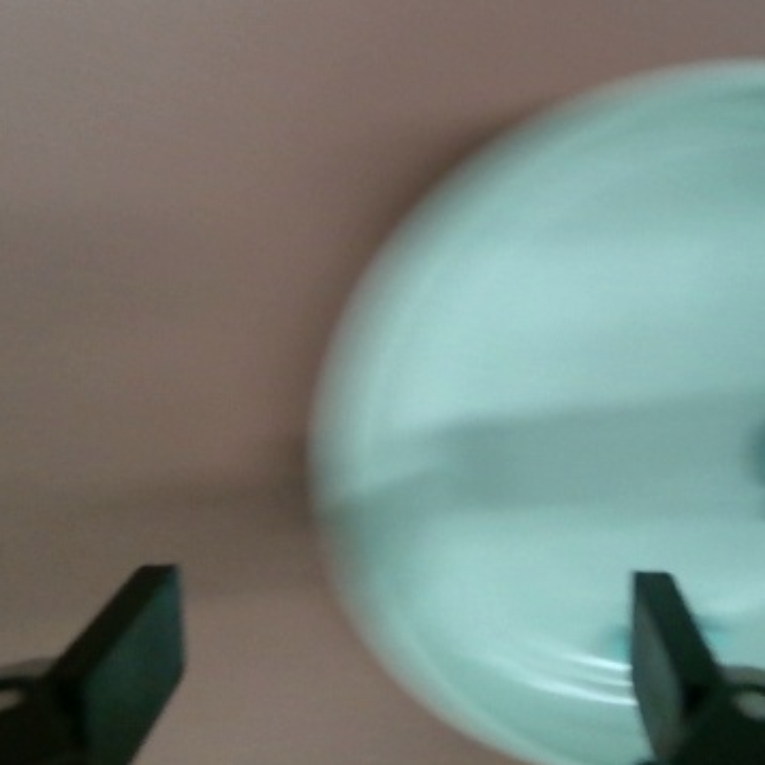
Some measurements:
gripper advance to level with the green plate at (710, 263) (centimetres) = 5.7
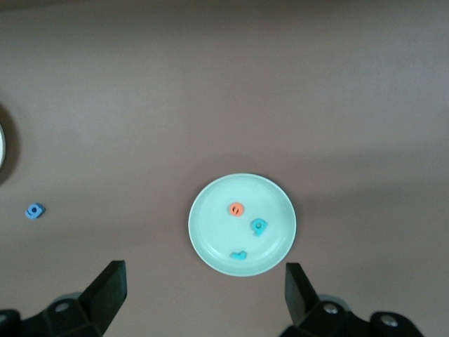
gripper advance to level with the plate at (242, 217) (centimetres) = 34.8
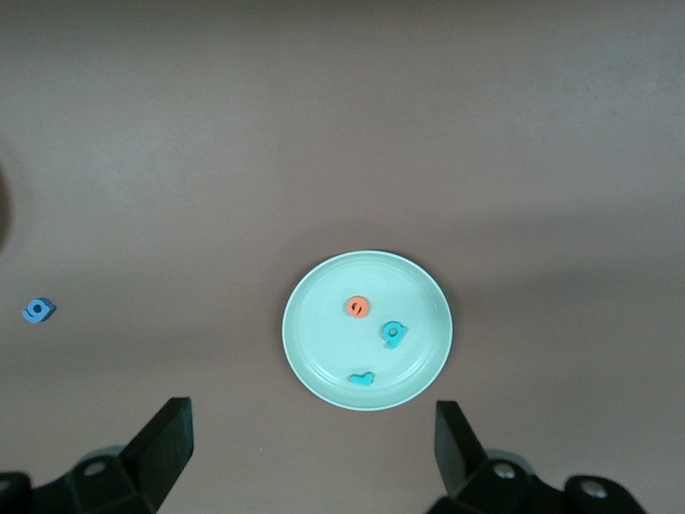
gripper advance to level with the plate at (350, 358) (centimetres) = 33.8
